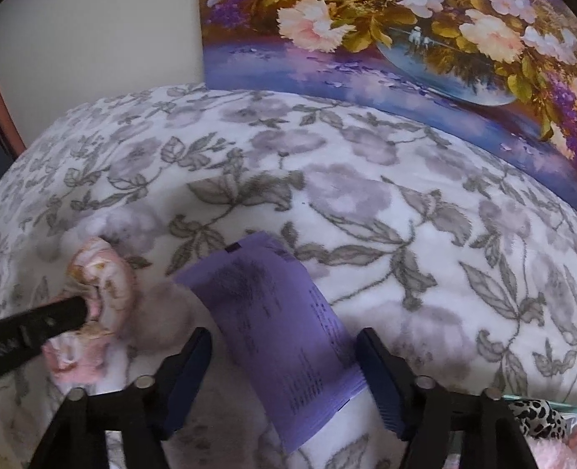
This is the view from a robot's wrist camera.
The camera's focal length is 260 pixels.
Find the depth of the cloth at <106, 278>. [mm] Looks like 118 millimeters.
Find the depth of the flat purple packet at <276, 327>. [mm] Looks like 96 millimeters.
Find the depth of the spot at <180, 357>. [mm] Looks like 80 millimeters.
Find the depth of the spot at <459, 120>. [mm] Looks like 230 millimeters.
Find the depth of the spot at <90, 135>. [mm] Looks like 285 millimeters.
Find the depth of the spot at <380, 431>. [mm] Looks like 91 millimeters.
